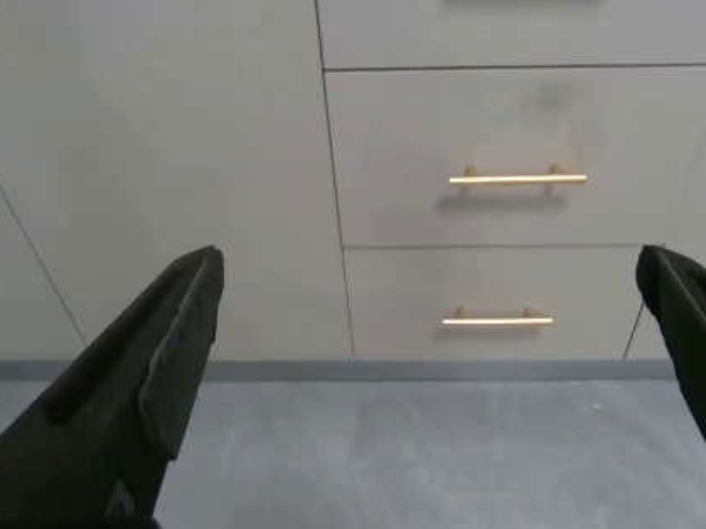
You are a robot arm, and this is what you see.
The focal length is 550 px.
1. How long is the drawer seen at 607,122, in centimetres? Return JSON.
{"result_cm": 39.2}
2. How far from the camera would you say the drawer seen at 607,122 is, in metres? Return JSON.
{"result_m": 0.574}
